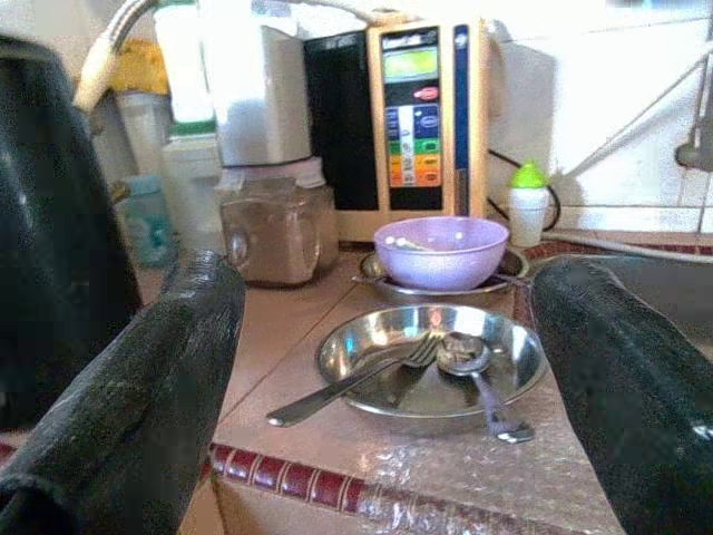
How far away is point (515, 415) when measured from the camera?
287 millimetres

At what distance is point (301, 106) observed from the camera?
1.674ft

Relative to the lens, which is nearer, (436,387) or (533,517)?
(533,517)

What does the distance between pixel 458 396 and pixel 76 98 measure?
1.070 feet

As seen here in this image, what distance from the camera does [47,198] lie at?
303mm

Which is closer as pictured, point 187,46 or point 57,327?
point 57,327

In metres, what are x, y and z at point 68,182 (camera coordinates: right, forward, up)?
(-0.205, 0.315, 0.058)

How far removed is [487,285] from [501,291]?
1.8 cm

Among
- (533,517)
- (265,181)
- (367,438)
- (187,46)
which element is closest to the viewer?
(533,517)

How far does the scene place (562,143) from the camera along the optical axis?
63.7 centimetres

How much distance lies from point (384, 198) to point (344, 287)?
13.8 cm

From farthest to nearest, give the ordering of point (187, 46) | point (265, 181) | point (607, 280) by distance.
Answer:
point (187, 46), point (265, 181), point (607, 280)

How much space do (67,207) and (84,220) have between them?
14 mm

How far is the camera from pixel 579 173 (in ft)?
2.105

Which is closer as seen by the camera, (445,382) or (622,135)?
(445,382)

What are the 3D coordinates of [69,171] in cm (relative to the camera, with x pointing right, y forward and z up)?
(-20.4, 31.5, 6.6)

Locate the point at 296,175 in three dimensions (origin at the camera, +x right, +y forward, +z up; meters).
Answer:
(-0.069, 0.493, 0.098)

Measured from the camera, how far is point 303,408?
0.899 ft

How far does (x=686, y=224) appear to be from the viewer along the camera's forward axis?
61.7 centimetres

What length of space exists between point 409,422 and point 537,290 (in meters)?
0.192

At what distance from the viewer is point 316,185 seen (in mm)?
502

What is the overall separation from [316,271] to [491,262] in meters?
0.202

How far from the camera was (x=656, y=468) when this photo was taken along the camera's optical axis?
0.062 m
